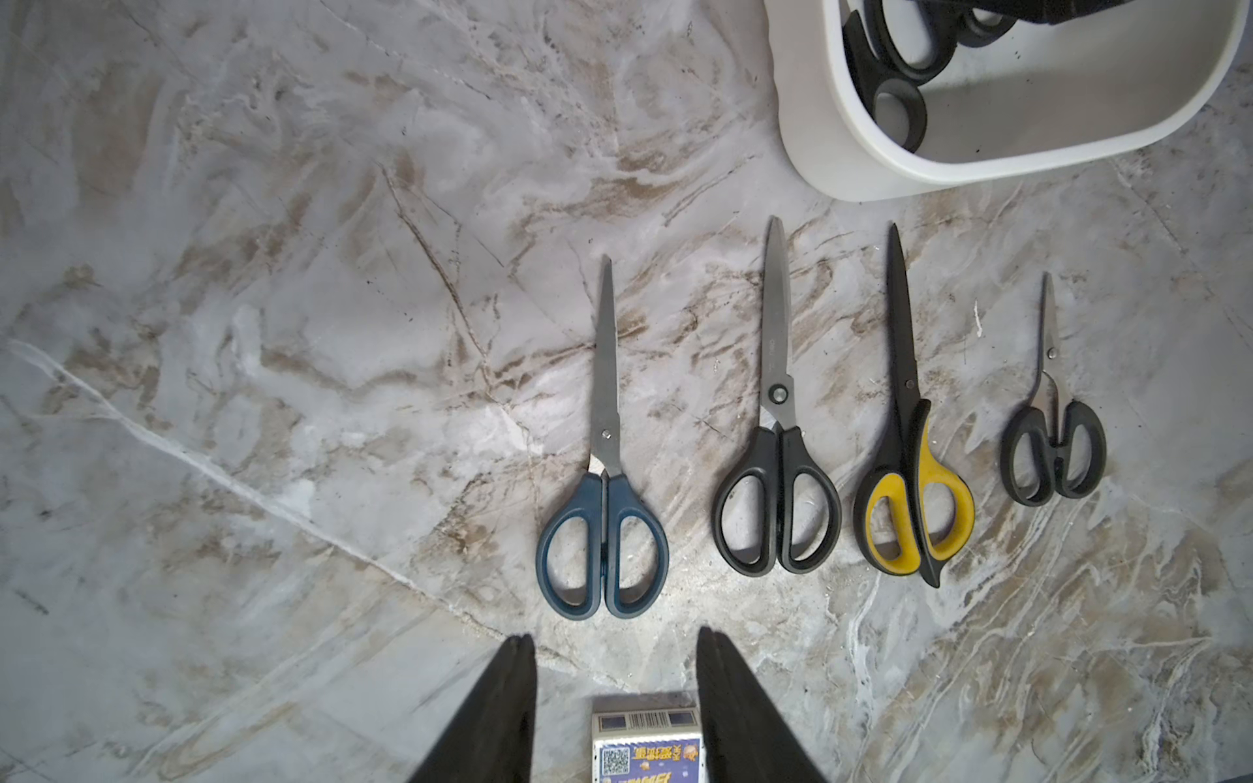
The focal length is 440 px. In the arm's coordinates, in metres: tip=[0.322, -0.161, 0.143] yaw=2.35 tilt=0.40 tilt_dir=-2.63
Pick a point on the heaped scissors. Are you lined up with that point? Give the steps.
Heaped scissors: at (602, 501)
Going straight down, the gripper lands at: (593, 492)
Gap right in the picture ≈ 0.004 m
Gap up in the picture ≈ -0.006 m
Picture right, in the arm's axes = (cos(yaw), sin(yaw)) = (cos(2.35), sin(2.35)) = (-0.703, 0.711)
Picture up, in the arm's axes = (-sin(yaw), cos(yaw)) = (-0.711, -0.703)
Move = gap right × picture right + gap up × picture up = 0.004 × (-0.703, 0.711) + (-0.006) × (-0.711, -0.703) = (0.001, 0.007) m
New position = tip + move = (0.322, -0.161) + (0.001, 0.007) = (0.323, -0.154) m
Distance to move = √(0.001² + 0.007²) = 0.007 m
Lined up (within 0.02 m)? 0.007 < 0.02, so yes
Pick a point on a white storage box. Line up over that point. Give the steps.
White storage box: at (1067, 93)
Going straight down, the gripper lands at: (593, 492)
Gap right in the picture ≈ 0.239 m
Gap up in the picture ≈ 0.183 m
Picture right, in the arm's axes = (cos(yaw), sin(yaw)) = (cos(2.35), sin(2.35)) = (-0.703, 0.711)
Picture up, in the arm's axes = (-sin(yaw), cos(yaw)) = (-0.711, -0.703)
Move = gap right × picture right + gap up × picture up = 0.239 × (-0.703, 0.711) + 0.183 × (-0.711, -0.703) = (-0.298, 0.041) m
New position = tip + move = (0.322, -0.161) + (-0.298, 0.041) = (0.024, -0.120) m
Distance to move = √((-0.298)² + 0.041²) = 0.301 m
Lined up before moving (within 0.02 m)? 0.301 ≥ 0.02, so no
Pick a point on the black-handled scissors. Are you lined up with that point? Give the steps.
Black-handled scissors: at (1072, 414)
Going straight down, the gripper lands at: (593, 492)
Gap right in the picture ≈ 0.258 m
Gap up in the picture ≈ 0.032 m
Picture right, in the arm's axes = (cos(yaw), sin(yaw)) = (cos(2.35), sin(2.35)) = (-0.703, 0.711)
Picture up, in the arm's axes = (-sin(yaw), cos(yaw)) = (-0.711, -0.703)
Move = gap right × picture right + gap up × picture up = 0.258 × (-0.703, 0.711) + 0.032 × (-0.711, -0.703) = (-0.204, 0.161) m
New position = tip + move = (0.322, -0.161) + (-0.204, 0.161) = (0.118, 0.000) m
Distance to move = √((-0.204)² + 0.161²) = 0.260 m
Lined up (within 0.02 m)? 0.260 ≥ 0.02, so no
